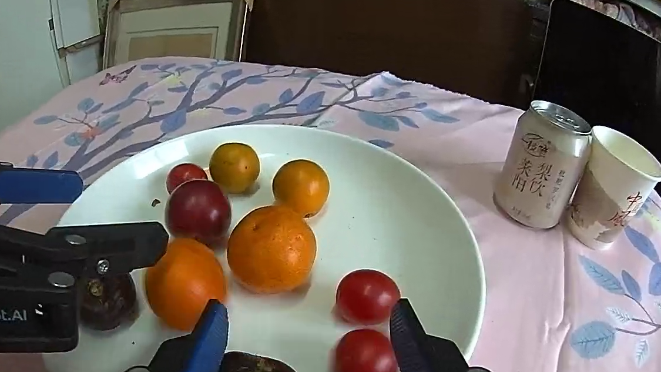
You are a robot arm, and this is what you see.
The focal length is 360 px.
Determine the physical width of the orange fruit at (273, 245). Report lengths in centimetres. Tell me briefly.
To fit around the orange fruit at (273, 245), the fingers should spread 4.5 centimetres.
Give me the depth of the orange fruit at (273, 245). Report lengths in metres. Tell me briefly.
From where the picture was taken, the orange fruit at (273, 245) is about 0.174 metres away.
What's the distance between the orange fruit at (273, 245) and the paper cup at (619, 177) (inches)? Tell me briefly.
Straight-line distance, the orange fruit at (273, 245) to the paper cup at (619, 177): 9.5 inches.
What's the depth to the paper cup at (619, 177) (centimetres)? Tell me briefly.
The range from the camera to the paper cup at (619, 177) is 18.7 centimetres.
